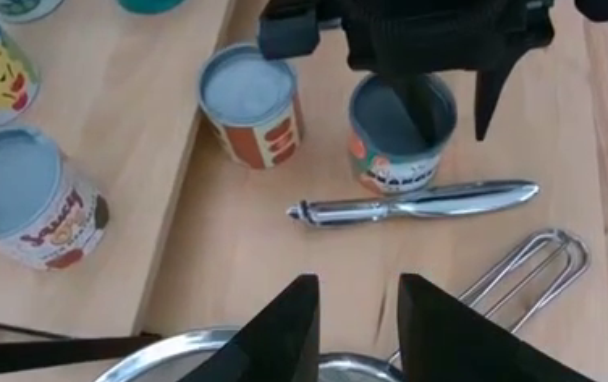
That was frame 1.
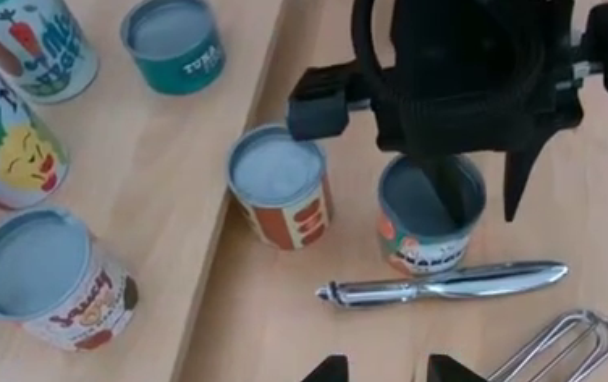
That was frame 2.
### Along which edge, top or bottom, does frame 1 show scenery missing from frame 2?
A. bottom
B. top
A

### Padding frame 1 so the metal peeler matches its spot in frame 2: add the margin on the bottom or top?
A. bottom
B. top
B

